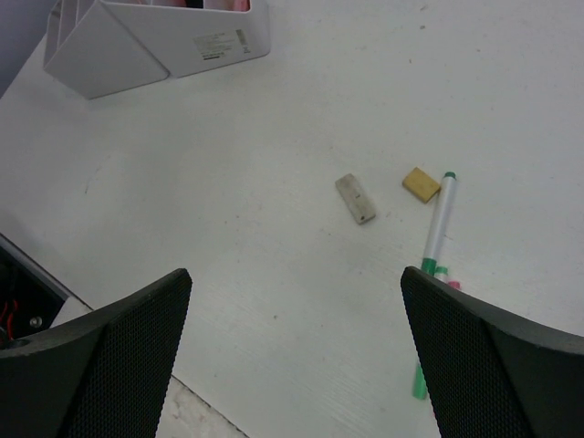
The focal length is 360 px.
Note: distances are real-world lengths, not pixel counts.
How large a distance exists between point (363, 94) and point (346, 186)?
0.119 m

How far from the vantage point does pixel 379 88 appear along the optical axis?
414mm

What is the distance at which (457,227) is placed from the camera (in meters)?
0.357

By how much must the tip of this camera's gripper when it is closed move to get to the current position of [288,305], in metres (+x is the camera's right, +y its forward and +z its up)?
(-0.010, 0.230, -0.067)

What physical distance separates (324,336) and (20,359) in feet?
1.058

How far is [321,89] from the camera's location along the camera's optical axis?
43.3cm

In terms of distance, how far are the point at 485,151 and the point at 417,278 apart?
0.295 meters

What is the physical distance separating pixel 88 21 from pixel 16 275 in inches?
12.84

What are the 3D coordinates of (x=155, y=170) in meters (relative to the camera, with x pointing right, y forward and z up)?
(-0.187, 0.465, 0.071)

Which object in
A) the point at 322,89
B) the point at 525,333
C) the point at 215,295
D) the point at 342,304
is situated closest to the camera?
the point at 525,333

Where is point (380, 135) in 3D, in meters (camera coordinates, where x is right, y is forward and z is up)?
(0.090, 0.400, 0.099)

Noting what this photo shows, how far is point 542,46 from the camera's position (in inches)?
14.95

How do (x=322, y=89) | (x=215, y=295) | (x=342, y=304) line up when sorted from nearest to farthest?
1. (x=342, y=304)
2. (x=215, y=295)
3. (x=322, y=89)

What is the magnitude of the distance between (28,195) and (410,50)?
55.2 cm

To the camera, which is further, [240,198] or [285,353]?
[240,198]

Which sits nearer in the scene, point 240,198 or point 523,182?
point 523,182

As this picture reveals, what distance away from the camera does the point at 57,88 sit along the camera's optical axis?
0.550m

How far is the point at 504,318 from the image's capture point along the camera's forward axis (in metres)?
0.091

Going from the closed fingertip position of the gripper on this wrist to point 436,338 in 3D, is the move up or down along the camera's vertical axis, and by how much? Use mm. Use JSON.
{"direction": "down", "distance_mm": 18}

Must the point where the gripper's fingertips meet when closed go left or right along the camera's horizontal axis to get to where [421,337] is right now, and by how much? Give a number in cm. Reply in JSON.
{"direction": "right", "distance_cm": 4.5}

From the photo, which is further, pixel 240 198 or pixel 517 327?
pixel 240 198

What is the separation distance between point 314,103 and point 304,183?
0.336 ft

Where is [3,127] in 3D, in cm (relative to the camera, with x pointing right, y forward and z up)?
(-46.7, 55.9, 15.3)

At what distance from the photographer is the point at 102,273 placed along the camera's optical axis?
447 mm

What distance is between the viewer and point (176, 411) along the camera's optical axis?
37.5 centimetres

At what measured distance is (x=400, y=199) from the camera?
1.238 feet

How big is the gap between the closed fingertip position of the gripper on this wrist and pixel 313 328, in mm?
236
